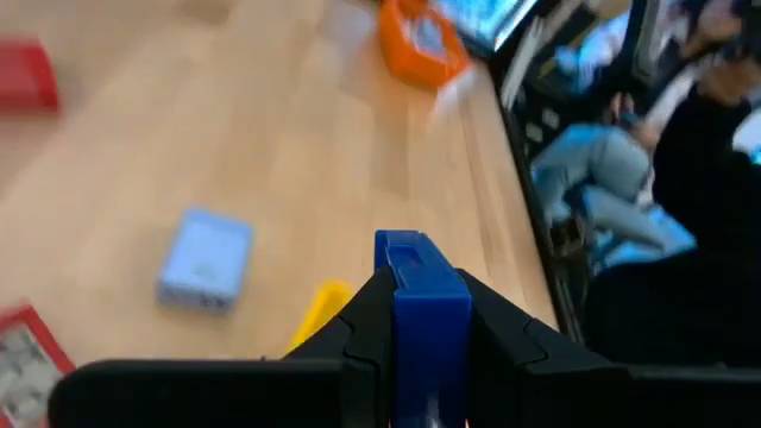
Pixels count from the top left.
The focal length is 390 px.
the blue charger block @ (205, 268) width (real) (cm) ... 4.4
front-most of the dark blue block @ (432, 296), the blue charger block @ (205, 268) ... dark blue block
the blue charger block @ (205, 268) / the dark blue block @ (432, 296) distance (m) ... 0.197
